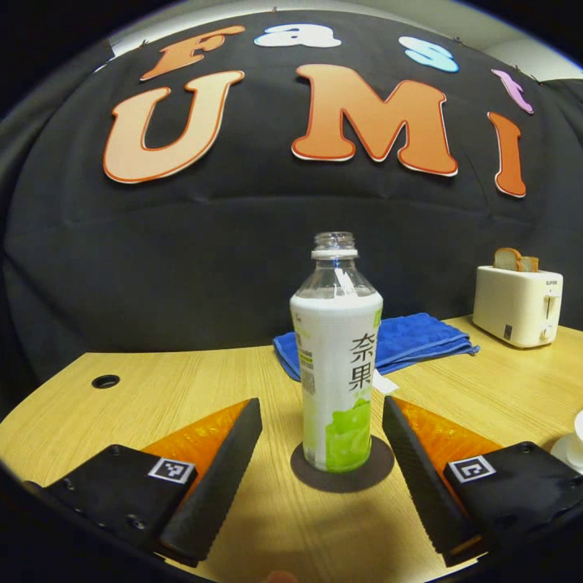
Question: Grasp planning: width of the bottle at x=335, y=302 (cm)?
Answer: 4.8 cm

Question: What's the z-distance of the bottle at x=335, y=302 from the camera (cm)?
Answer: 14.7 cm

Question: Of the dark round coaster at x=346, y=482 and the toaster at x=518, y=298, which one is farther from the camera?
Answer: the toaster

